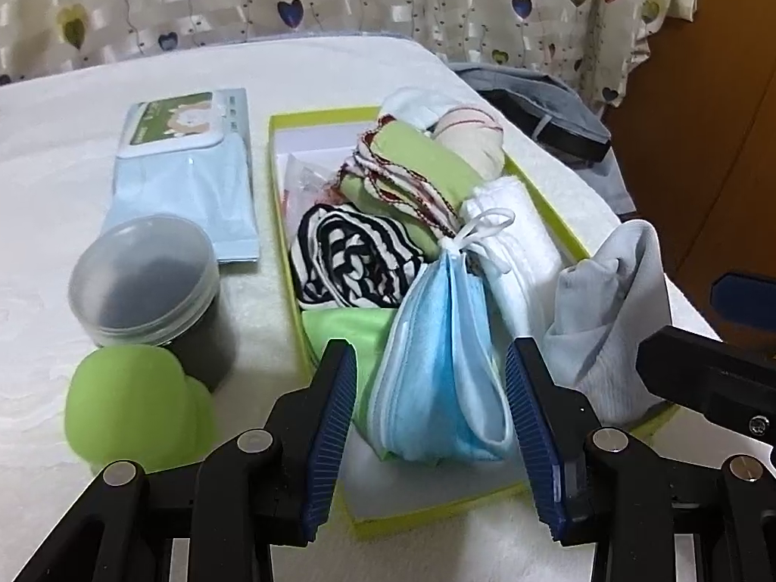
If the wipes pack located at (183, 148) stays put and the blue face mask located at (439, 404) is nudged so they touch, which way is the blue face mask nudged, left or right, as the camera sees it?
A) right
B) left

B

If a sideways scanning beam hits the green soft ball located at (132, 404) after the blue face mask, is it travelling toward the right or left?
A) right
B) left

B

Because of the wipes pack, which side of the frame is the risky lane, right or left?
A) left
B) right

A

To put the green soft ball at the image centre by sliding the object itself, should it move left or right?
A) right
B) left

A

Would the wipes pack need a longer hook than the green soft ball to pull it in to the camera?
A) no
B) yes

B

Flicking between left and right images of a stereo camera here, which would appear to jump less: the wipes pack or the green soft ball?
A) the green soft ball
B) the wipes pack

B

